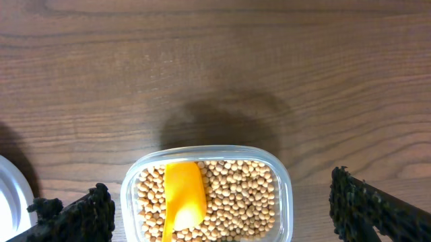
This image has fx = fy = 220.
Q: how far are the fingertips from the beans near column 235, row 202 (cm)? 14.1 cm.
